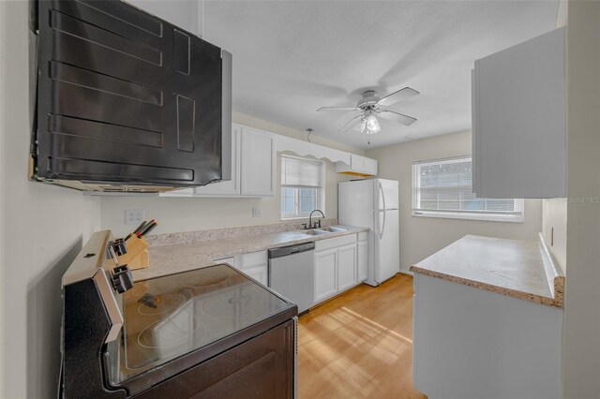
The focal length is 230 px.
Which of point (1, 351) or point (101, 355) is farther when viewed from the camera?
point (101, 355)

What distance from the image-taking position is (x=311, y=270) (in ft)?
8.81

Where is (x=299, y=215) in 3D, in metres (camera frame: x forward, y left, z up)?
(3.56, 0.01, -0.25)

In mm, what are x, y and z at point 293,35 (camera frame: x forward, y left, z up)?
(1470, 39, 1050)

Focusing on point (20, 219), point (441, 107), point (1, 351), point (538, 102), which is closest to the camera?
point (1, 351)

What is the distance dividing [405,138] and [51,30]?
4.05 meters

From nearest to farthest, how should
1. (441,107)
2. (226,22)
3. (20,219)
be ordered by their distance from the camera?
(20,219) → (226,22) → (441,107)

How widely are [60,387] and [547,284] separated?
195cm

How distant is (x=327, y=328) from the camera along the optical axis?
2.43m

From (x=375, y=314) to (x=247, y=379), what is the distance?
239 centimetres

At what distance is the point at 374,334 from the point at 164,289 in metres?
2.08

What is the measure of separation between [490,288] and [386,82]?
1.72 metres

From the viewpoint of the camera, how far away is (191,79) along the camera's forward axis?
629 mm

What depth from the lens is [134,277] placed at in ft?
4.02

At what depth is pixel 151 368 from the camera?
0.55m

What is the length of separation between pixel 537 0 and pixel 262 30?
1503 millimetres

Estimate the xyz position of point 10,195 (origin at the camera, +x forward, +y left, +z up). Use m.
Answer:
(0.39, 0.49, 0.01)

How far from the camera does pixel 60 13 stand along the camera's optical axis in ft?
1.47

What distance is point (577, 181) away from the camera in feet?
3.11

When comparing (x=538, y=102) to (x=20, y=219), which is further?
(x=538, y=102)

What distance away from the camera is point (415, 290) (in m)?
1.58

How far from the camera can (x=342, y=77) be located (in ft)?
6.38

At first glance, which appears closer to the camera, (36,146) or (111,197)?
(36,146)
